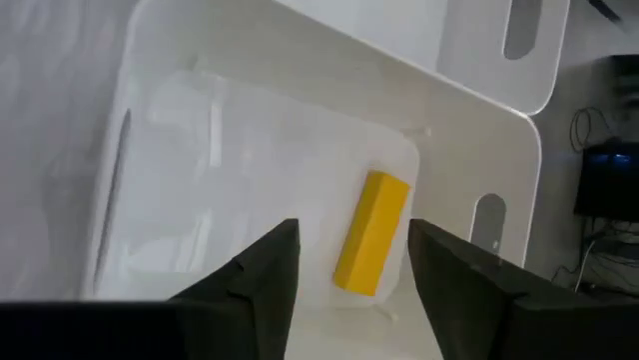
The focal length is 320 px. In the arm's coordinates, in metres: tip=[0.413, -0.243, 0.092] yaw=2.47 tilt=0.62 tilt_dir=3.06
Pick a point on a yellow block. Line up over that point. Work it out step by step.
Yellow block: pixel (371, 232)
Spot straight below the gripper: (261, 209)
Offset right in the image ~ 0.067 m
Offset up in the image ~ -0.017 m
Image right, in the arm's axes = (cos(yaw), sin(yaw)) = (cos(2.47), sin(2.47)) = (-0.783, 0.622)
Image up, in the arm's axes = (-sin(yaw), cos(yaw)) = (-0.622, -0.783)
Move = offset right * image right + offset up * image up = 0.067 * (-0.783, 0.622) + (-0.017) * (-0.622, -0.783) = (-0.042, 0.055) m
Target = tip + move = (0.413, -0.243) + (-0.042, 0.055) = (0.371, -0.188) m
Length of the move = sqrt((-0.042)**2 + 0.055**2) = 0.069 m
Lined up to begin with (within 0.02 m)? 0.069 >= 0.02, so no
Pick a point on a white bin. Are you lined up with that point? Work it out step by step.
White bin: pixel (479, 110)
Spot straight below the gripper: (261, 209)
Offset right in the image ~ 0.086 m
Offset up in the image ~ 0.051 m
Image right, in the arm's axes = (cos(yaw), sin(yaw)) = (cos(2.47), sin(2.47)) = (-0.783, 0.622)
Image up, in the arm's axes = (-sin(yaw), cos(yaw)) = (-0.622, -0.783)
Move = offset right * image right + offset up * image up = 0.086 * (-0.783, 0.622) + 0.051 * (-0.622, -0.783) = (-0.099, 0.014) m
Target = tip + move = (0.413, -0.243) + (-0.099, 0.014) = (0.314, -0.229) m
Length of the move = sqrt((-0.099)**2 + 0.014**2) = 0.100 m
Lined up (within 0.02 m)? 0.100 >= 0.02, so no
